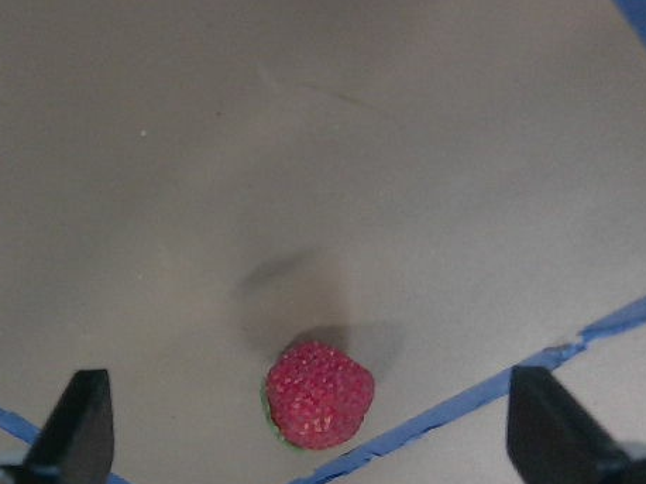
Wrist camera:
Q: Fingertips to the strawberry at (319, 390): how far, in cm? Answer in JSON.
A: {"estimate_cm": 3.0}
